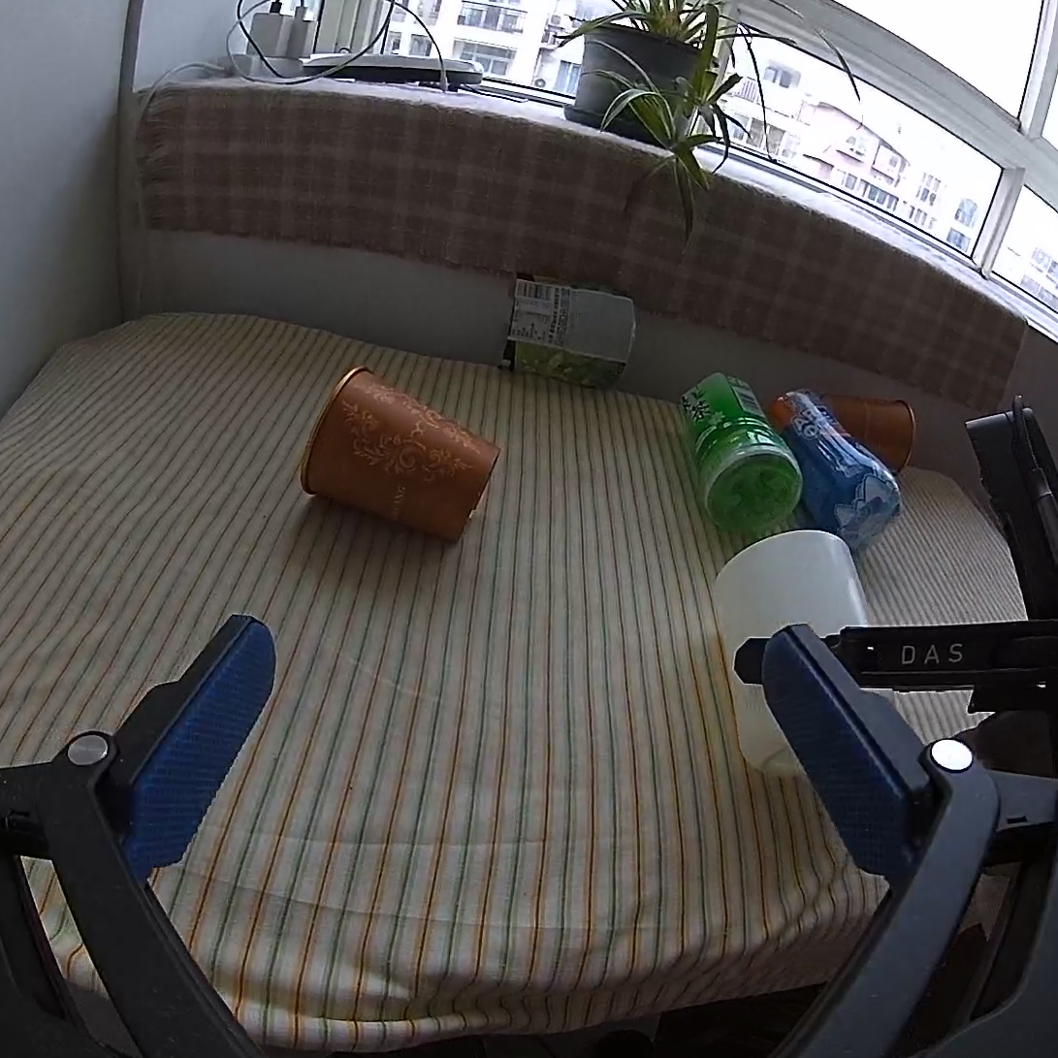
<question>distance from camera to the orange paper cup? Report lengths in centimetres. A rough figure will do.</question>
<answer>28 cm.</answer>
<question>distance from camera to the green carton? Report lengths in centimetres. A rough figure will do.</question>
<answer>44 cm.</answer>
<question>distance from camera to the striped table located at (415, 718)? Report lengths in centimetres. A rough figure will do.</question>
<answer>22 cm.</answer>
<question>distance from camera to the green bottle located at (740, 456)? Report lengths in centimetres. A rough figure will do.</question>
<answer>34 cm.</answer>
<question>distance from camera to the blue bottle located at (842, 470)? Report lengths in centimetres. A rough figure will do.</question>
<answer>37 cm.</answer>
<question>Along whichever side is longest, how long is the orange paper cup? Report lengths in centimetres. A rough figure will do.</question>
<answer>9 cm.</answer>
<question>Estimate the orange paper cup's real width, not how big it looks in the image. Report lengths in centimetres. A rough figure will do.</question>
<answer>6 cm.</answer>
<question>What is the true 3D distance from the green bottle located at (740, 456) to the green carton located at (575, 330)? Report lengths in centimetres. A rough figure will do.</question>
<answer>17 cm.</answer>
